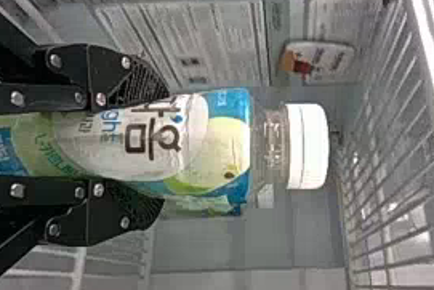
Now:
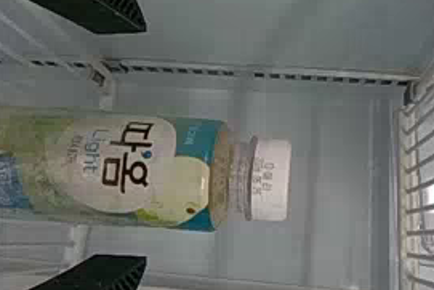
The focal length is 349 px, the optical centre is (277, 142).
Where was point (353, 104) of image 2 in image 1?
hidden
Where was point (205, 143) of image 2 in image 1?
moved
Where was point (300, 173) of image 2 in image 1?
[282, 194]
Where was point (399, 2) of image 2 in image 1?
[319, 96]
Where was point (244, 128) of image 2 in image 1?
hidden
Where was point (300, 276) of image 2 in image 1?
[288, 257]
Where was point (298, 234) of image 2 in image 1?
[285, 231]
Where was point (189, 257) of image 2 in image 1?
[218, 253]
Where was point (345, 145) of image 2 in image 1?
hidden
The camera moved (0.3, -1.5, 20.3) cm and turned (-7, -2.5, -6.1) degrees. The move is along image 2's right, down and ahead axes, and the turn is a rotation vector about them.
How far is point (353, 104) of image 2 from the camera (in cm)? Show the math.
In image 1: hidden, so can't triangulate
Depth ≈ 34.2 cm
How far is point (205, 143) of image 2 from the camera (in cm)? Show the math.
In image 1: it moved, so can't triangulate
Depth ≈ 15.2 cm
